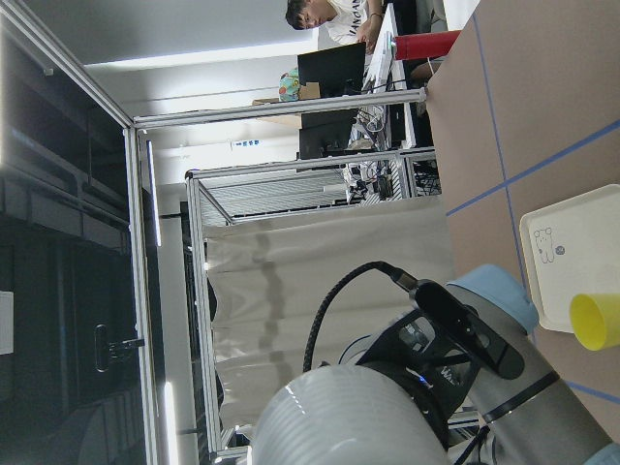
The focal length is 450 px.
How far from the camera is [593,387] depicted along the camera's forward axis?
0.738 meters

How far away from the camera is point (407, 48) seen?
1.245 metres

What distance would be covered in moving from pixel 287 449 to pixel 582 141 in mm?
696

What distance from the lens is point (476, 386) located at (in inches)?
15.76

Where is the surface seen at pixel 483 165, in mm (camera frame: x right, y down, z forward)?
(405, -155, 1050)

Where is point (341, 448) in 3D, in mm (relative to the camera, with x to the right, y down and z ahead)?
(13, 96, 198)

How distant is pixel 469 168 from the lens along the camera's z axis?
114.2 centimetres

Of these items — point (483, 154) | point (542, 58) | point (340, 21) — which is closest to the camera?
point (542, 58)

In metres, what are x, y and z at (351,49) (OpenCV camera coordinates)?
(0.184, -0.833, 2.058)

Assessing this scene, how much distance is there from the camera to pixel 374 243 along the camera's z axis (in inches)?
75.39

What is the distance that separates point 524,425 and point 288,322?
1.542m

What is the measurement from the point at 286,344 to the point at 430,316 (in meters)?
1.599

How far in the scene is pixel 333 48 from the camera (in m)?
2.038

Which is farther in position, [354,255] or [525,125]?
[354,255]

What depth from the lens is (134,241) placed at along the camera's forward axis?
1.310 meters

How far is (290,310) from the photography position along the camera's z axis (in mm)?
1887

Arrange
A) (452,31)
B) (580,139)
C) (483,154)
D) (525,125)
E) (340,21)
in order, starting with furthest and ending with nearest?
(340,21) > (452,31) > (483,154) > (525,125) > (580,139)

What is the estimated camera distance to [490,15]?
3.070 feet

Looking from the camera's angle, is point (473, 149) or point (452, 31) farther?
point (452, 31)

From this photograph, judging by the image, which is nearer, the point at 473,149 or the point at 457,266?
the point at 473,149

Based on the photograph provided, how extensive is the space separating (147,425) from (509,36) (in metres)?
1.321

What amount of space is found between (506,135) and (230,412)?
150.8 centimetres

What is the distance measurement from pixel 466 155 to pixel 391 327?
89.9 centimetres
